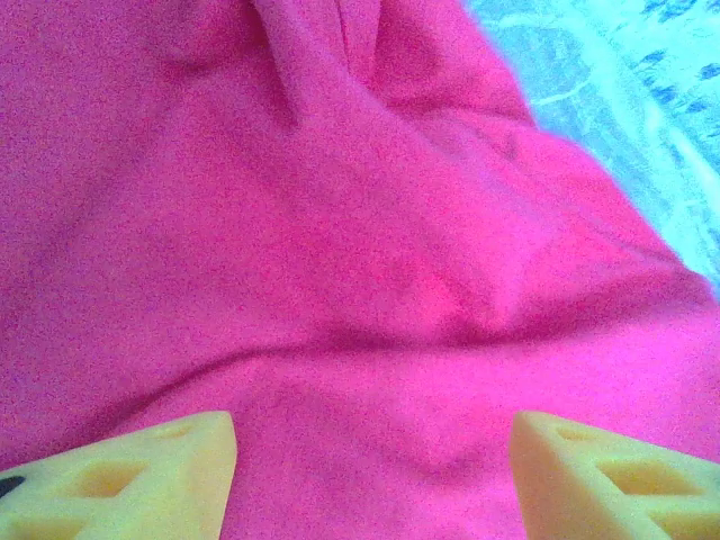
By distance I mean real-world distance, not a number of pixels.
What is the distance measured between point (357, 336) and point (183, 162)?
3.20 inches

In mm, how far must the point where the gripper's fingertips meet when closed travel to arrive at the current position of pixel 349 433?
56

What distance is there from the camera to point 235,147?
145 mm

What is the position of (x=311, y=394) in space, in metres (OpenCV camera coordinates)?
(-0.018, 0.040, 0.143)

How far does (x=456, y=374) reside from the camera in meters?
0.162

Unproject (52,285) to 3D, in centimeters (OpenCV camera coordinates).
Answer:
(-9.0, 0.4, 12.5)

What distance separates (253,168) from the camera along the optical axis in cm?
14.5

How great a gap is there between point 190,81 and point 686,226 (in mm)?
298

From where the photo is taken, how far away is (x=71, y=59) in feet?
0.434

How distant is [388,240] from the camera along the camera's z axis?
15.4cm

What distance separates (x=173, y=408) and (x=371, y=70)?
0.462 ft

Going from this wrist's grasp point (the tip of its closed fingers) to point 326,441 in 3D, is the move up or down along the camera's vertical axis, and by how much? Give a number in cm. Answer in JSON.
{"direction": "down", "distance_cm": 2.0}

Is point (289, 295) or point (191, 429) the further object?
point (289, 295)

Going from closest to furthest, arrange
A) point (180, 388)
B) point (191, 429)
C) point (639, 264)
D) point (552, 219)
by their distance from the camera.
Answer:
point (191, 429), point (180, 388), point (552, 219), point (639, 264)

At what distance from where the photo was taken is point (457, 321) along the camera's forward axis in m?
0.167

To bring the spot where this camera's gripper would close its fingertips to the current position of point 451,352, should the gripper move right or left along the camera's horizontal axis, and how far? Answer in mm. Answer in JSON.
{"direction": "right", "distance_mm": 30}

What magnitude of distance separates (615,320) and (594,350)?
23 mm

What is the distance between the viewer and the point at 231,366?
0.136 metres

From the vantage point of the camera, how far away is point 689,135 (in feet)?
0.943

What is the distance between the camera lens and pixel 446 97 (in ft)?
0.605

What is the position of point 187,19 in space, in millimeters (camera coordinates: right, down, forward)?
(-58, -81, 141)

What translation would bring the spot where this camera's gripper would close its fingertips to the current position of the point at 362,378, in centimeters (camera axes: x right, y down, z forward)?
(-0.2, 0.1, 5.5)

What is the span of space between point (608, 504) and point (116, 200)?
0.143m

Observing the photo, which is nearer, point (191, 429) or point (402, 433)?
point (191, 429)

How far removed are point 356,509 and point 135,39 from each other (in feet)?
0.546

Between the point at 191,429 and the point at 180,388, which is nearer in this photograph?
the point at 191,429

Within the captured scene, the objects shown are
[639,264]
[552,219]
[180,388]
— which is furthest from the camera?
[639,264]
